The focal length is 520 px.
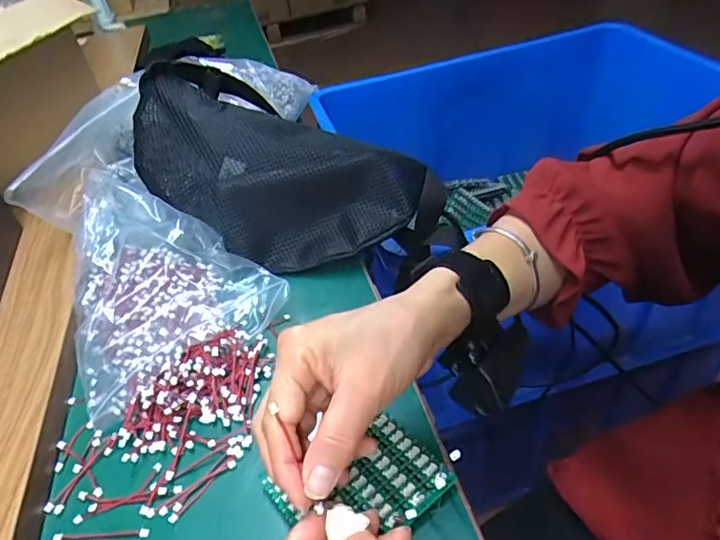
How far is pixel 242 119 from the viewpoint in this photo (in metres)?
0.481

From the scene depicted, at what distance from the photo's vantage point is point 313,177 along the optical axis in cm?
46.0

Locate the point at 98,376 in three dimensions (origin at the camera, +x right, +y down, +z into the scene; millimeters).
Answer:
(-196, 80, 393)

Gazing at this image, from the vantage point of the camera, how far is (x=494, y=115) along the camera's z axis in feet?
3.906

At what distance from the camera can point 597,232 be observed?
34.2 cm

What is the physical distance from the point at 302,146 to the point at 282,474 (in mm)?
298

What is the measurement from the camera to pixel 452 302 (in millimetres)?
291

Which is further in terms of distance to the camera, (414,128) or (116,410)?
(414,128)

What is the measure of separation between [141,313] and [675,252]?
387 millimetres

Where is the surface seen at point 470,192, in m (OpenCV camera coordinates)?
(0.210, -0.148, 0.996)

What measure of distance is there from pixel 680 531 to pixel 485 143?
1069 millimetres

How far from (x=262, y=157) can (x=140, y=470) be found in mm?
265

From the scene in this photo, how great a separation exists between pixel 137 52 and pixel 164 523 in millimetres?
1031

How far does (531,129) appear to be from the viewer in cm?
130.1

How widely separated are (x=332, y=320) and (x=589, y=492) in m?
0.271

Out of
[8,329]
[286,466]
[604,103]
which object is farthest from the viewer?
[604,103]

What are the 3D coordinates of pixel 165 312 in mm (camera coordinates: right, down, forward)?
(-153, 33, 413)

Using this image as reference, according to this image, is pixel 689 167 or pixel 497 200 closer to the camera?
pixel 689 167

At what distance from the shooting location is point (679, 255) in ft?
1.086

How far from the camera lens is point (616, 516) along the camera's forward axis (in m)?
0.380

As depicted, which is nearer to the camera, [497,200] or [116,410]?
[116,410]

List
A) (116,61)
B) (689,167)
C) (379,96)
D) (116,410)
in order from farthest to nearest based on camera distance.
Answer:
(116,61) > (379,96) > (116,410) > (689,167)

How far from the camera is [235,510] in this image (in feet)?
1.026
